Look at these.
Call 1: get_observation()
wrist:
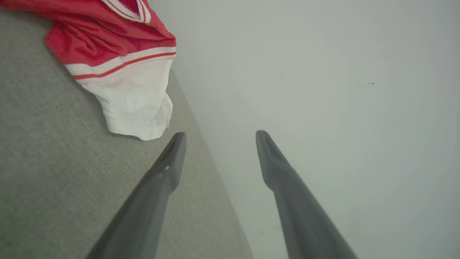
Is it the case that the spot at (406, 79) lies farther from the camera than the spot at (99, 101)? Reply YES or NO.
YES

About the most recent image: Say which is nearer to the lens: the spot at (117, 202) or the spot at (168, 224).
spot at (117, 202)

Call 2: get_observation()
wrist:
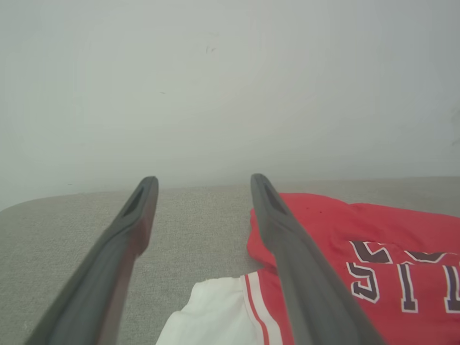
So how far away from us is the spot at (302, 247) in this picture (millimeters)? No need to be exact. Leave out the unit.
70

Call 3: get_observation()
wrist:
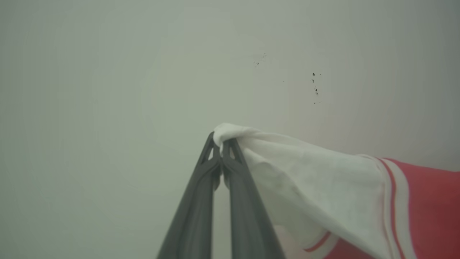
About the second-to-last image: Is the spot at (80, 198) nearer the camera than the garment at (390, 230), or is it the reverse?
garment at (390, 230)

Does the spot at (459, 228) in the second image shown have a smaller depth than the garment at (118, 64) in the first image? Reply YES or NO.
NO

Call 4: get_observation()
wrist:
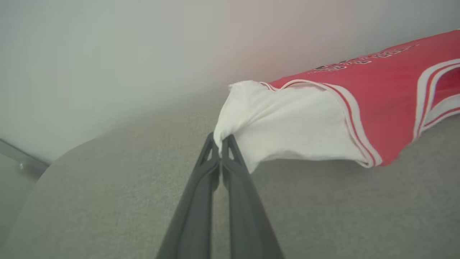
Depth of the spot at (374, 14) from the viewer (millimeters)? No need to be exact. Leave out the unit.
392

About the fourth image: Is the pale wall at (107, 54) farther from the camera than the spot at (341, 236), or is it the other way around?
pale wall at (107, 54)

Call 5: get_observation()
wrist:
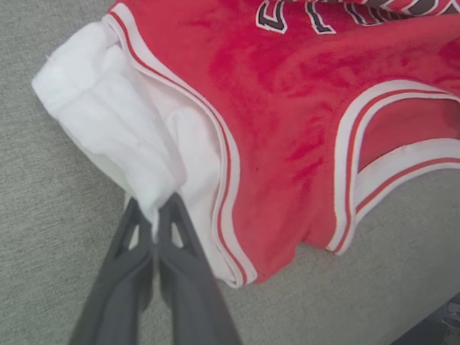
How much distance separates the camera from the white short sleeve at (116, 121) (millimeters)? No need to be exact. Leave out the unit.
130

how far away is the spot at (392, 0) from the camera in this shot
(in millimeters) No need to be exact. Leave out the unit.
247

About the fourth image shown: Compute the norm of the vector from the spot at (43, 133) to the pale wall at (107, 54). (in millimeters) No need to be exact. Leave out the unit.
338

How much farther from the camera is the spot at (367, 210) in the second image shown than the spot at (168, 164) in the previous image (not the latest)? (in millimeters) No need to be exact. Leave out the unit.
108

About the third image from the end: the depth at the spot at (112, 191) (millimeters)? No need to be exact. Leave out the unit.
280

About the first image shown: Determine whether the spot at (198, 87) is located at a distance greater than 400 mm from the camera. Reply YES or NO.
YES

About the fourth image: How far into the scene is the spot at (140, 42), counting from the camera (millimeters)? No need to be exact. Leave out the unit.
357

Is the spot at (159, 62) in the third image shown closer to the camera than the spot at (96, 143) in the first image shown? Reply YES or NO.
NO

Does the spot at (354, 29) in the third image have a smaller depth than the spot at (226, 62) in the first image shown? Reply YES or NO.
YES

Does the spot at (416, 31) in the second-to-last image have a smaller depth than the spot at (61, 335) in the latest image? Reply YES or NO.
NO

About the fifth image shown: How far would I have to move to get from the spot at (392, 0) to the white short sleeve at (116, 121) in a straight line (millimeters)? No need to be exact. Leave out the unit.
209

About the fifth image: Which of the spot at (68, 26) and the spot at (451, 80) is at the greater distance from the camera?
spot at (451, 80)

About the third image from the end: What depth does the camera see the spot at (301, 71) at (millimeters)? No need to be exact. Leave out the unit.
287

